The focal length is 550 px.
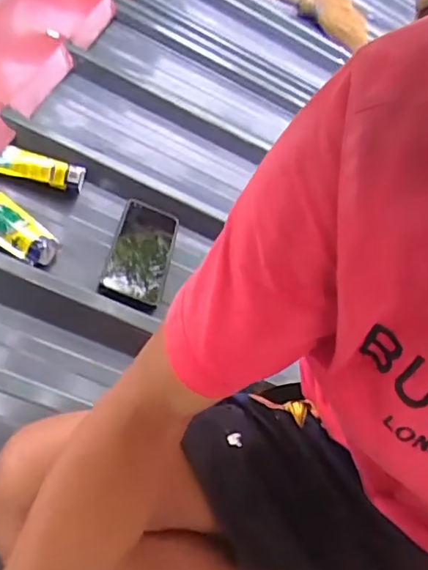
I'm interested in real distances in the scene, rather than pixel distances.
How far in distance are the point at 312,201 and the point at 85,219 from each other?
21.92 inches

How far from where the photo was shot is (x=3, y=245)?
65.6cm

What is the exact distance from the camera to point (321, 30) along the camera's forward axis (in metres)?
1.548

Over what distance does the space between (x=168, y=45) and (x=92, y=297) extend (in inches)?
28.61

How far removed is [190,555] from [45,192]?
19.96 inches

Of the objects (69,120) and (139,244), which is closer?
(139,244)

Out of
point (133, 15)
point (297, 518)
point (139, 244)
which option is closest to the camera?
point (297, 518)

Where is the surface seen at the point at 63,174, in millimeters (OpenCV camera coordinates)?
(-205, -152, 751)

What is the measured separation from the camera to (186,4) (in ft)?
4.416

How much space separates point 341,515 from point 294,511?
47mm

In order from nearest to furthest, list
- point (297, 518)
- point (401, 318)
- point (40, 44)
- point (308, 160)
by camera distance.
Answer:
point (308, 160)
point (401, 318)
point (297, 518)
point (40, 44)

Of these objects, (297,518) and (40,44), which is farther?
(40,44)

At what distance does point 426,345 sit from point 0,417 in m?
0.418

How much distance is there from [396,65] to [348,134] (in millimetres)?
34

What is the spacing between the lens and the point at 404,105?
0.695ft

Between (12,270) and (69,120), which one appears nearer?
(12,270)

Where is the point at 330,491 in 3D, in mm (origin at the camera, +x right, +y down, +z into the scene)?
(117, 207, 546)

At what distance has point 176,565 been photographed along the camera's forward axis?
1.379 ft

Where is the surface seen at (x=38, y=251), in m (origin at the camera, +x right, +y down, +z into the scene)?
(-0.210, -0.040, 0.661)

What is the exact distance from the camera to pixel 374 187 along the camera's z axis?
0.720ft

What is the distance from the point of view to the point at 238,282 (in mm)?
292

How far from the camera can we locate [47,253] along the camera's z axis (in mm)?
669

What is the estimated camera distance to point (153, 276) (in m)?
0.731
